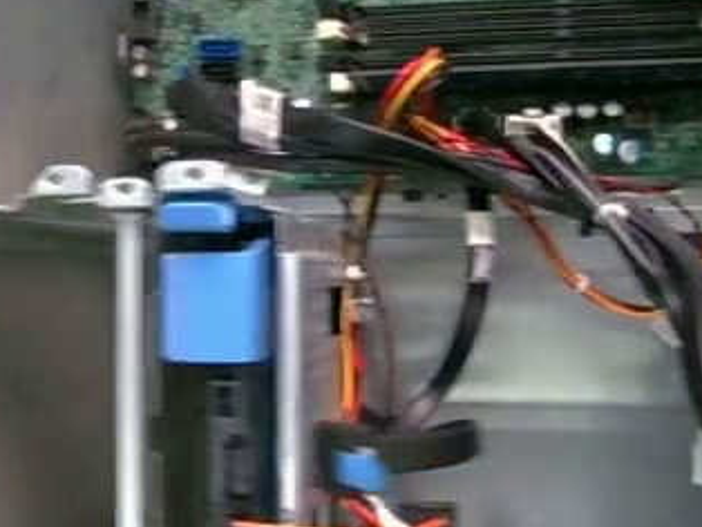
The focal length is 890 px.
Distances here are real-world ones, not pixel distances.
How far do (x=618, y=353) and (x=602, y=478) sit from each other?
0.05 m

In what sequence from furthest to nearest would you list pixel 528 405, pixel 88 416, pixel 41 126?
pixel 528 405, pixel 88 416, pixel 41 126

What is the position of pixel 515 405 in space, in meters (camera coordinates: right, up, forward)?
(0.065, -0.056, 0.352)

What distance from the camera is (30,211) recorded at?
0.23 meters

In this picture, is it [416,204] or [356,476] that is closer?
[356,476]

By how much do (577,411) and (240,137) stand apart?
17.1cm

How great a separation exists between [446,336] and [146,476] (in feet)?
0.55

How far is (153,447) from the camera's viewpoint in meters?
0.22

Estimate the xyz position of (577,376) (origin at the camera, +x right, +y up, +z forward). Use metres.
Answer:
(0.089, -0.045, 0.349)

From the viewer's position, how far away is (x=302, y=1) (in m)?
0.35

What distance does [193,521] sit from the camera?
21.5 centimetres

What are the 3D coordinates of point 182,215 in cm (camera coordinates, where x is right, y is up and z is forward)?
(-3.9, 1.1, 20.8)

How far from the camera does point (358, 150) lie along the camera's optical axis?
278mm

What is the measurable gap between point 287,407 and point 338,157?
9.5cm

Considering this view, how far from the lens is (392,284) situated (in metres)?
0.36

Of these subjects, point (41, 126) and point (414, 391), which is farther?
point (414, 391)

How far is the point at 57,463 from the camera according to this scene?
0.30 m

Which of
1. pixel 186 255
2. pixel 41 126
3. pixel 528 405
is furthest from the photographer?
pixel 528 405

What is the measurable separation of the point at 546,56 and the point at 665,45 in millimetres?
43

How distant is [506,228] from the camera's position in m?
0.35

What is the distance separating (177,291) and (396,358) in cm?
16.1

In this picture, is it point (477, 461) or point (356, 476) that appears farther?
point (477, 461)

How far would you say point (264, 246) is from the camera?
0.22m
